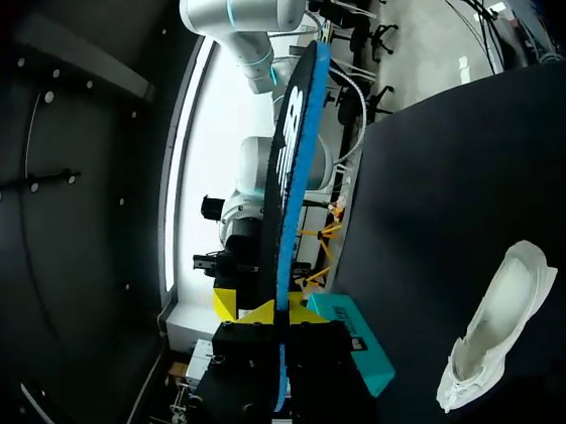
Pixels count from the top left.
The 3D distance between the surface at (243, 334) and the surface at (404, 87) comes to 2427 millimetres.
The estimated distance from the surface at (436, 179) to the surface at (385, 279) is 311 millimetres.
A straight line from the surface at (246, 165) to the surface at (361, 189) would be 601 millimetres long.
